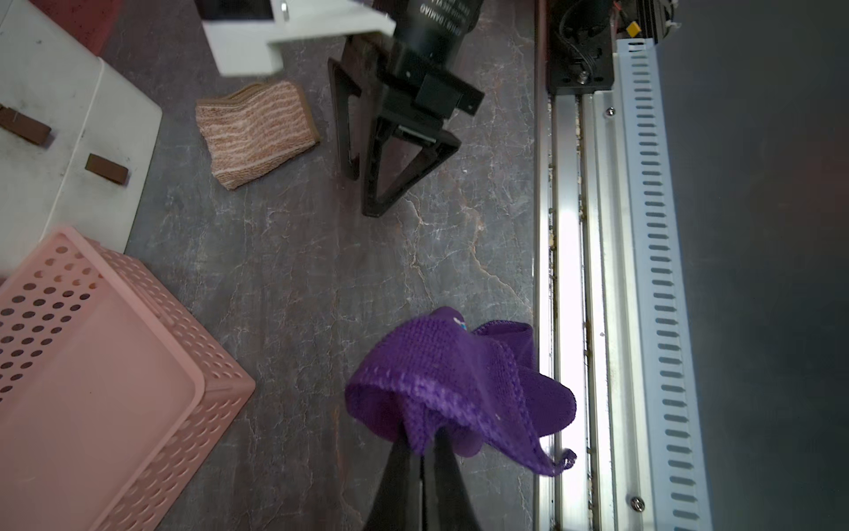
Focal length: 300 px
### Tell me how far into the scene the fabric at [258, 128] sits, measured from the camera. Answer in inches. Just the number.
15.0

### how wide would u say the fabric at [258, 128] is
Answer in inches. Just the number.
5.4

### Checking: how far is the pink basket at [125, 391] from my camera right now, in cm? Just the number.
33.1

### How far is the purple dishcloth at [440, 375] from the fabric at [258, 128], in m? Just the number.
0.417

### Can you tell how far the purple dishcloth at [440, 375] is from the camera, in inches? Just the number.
3.2

